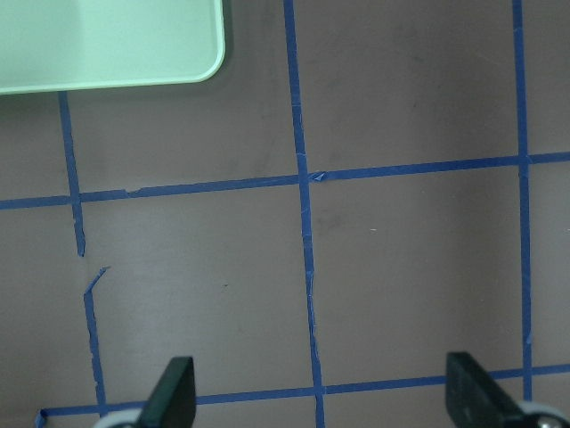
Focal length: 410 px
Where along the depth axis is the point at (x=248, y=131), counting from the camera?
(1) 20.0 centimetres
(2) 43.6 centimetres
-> 2
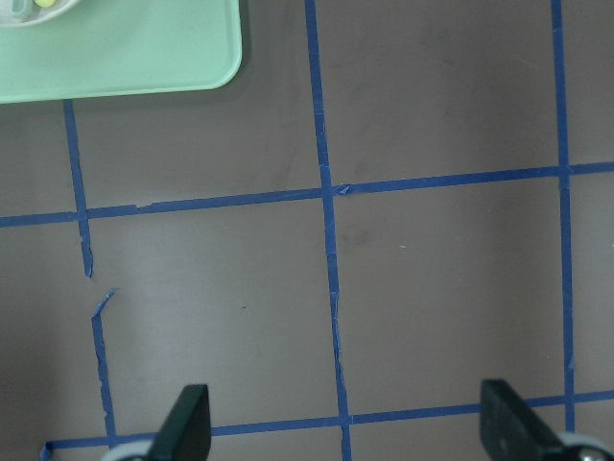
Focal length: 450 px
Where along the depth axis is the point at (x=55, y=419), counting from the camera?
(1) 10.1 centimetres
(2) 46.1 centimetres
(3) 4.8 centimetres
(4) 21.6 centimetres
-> 2
